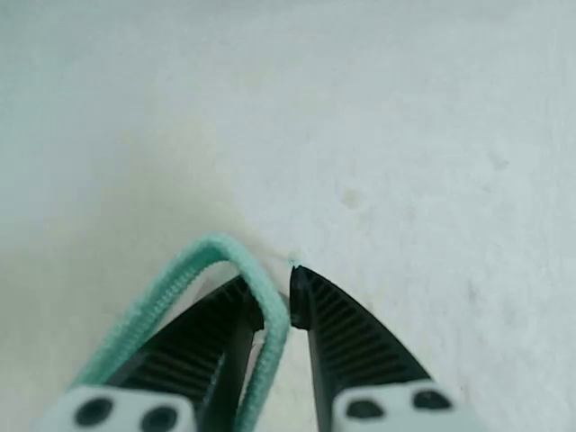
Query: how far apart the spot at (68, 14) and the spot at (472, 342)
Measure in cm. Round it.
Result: Estimated: 40 cm.
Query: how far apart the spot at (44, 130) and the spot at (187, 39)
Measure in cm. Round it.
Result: Estimated: 13 cm.
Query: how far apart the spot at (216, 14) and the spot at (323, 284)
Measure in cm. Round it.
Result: Estimated: 28 cm.
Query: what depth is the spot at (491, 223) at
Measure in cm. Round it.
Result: It's 28 cm away.
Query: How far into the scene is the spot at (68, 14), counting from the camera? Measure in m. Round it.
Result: 0.34 m from the camera.
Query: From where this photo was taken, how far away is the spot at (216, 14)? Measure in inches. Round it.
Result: It's about 13 in away.
